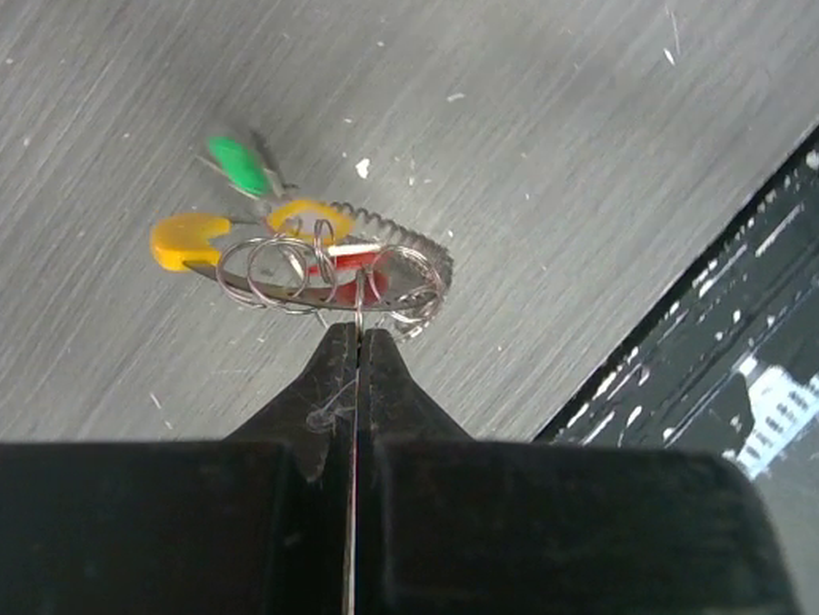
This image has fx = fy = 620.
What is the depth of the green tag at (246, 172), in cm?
33.7
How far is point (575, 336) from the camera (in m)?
0.380
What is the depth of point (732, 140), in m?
0.361
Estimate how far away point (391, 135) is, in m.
0.348
